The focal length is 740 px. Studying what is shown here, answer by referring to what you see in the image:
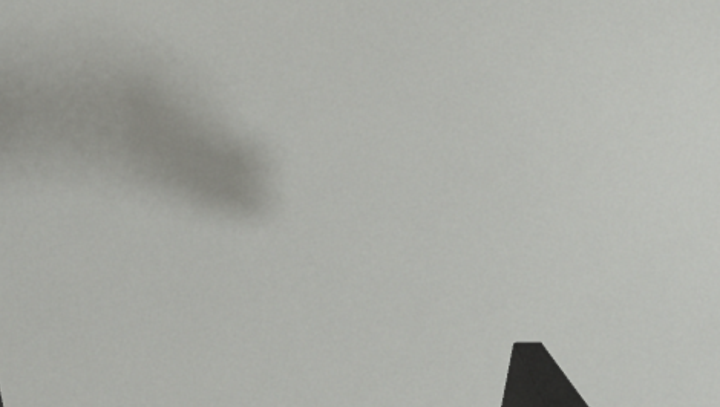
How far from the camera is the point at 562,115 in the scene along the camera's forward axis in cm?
19.9

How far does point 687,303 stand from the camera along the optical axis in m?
0.233

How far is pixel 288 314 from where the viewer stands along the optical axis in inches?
8.44

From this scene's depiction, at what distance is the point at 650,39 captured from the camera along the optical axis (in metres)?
0.193

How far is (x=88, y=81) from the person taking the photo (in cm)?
17.4

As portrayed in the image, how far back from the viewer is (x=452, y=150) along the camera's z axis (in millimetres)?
198

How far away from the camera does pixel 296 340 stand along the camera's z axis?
0.219m

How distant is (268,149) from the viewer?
190 millimetres
